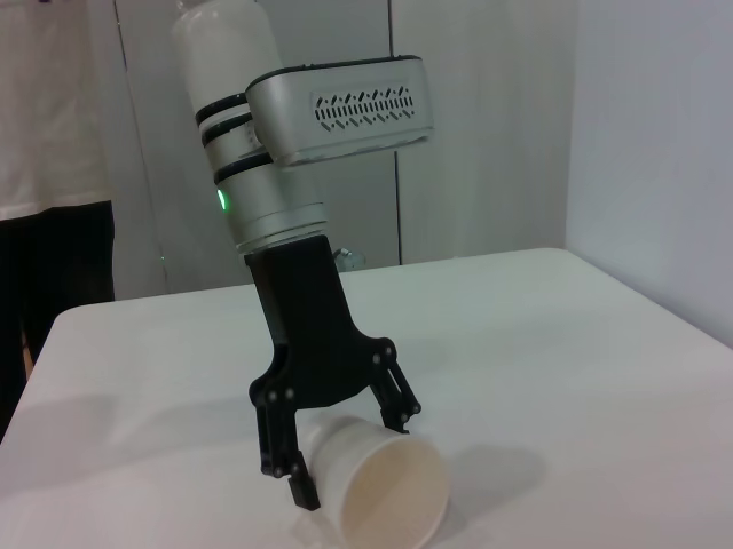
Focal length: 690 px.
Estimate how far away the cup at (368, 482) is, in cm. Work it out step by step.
Physical span ≈ 8.3 cm
Endpoints: (315, 482), (449, 482)
Span in pixels = 449 − 315 = 134 px
Depth = focal length × physical span / span in pixels = 690 × 8.3 / 134 = 42.7 cm
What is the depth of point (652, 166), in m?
0.745
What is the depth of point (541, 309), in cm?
74.7
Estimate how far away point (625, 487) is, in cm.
47.4
